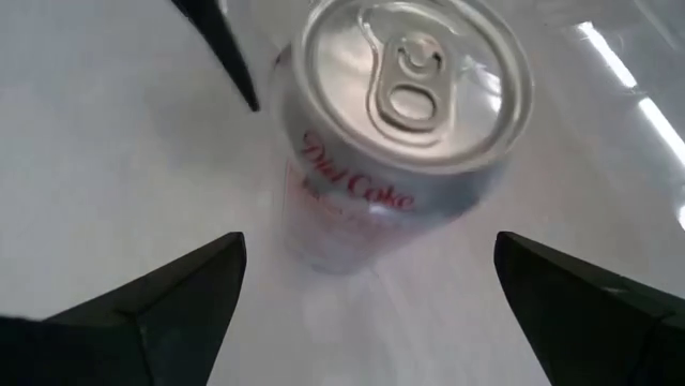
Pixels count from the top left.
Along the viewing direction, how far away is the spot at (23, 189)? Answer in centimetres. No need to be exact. Around 16 cm.
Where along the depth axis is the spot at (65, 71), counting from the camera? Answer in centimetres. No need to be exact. Its depth is about 19 cm.
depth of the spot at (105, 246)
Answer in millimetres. Approximately 163 mm.
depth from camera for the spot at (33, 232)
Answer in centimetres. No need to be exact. Roughly 16 cm from the viewpoint.
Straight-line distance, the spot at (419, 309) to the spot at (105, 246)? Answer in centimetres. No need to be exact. Just about 16 cm.
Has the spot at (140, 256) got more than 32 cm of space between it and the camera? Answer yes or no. no
